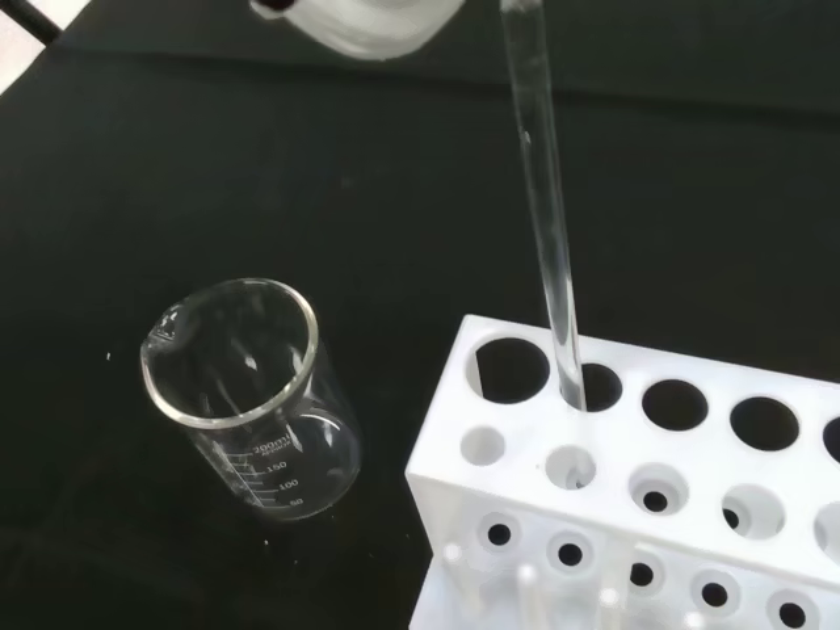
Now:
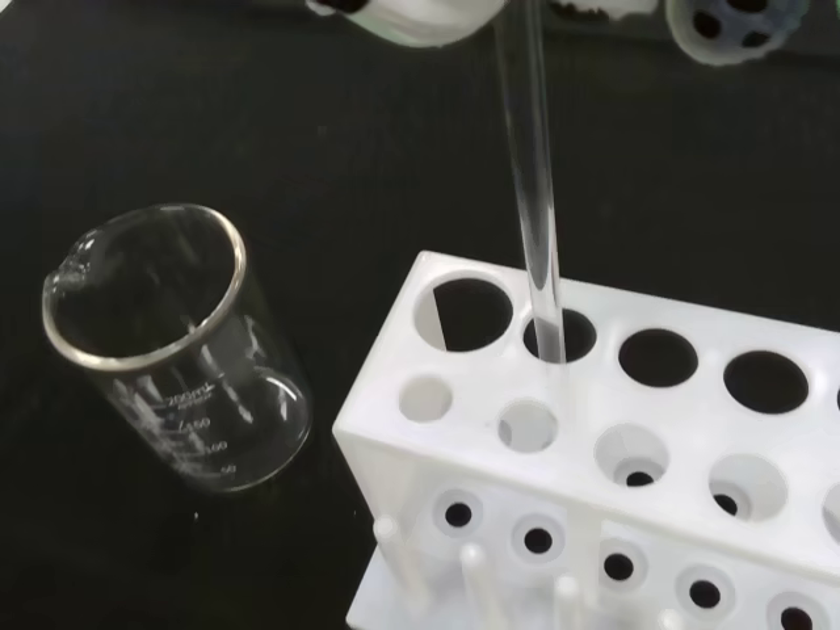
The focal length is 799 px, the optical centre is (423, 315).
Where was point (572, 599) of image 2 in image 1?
[613, 607]
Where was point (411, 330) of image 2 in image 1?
[465, 386]
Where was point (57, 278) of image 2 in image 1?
[150, 346]
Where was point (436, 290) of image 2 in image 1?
[480, 348]
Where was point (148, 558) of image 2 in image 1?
[228, 582]
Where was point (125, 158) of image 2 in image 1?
[165, 212]
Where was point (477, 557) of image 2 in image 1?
[532, 577]
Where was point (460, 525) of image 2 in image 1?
[501, 543]
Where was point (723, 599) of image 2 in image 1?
[730, 598]
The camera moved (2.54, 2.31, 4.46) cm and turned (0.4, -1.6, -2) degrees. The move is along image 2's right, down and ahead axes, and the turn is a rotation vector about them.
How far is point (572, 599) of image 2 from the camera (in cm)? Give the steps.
Match in image 1: (613, 607)
Lens distortion: small
Corrected for the turn = (613, 607) rotated by (-0.4, 1.6, 2) degrees = (627, 622)
Parallax in x = 627 - 572 = 55 px
Pixels from centre = 627 - 423 = 204 px
Depth = (focal length * move right - pixels from centre * move ahead) / parallax = (799 * 2.54 - 204 * 4.46) / 55 = (2029.46 - 909.84) / 55 = 1119.62 / 55 = 20.4 cm
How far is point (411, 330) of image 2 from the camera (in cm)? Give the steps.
Match in image 1: (465, 386)
Lens distortion: small
Corrected for the turn = (465, 386) rotated by (-0.4, 1.6, 2) degrees = (485, 394)
Parallax in x = 485 - 411 = 74 px
Pixels from centre = 485 - 423 = 62 px
Depth = (focal length * move right - pixels from centre * move ahead) / parallax = (799 * 2.54 - 62 * 4.46) / 74 = (2029.46 - 276.52) / 74 = 1752.94 / 74 = 23.7 cm
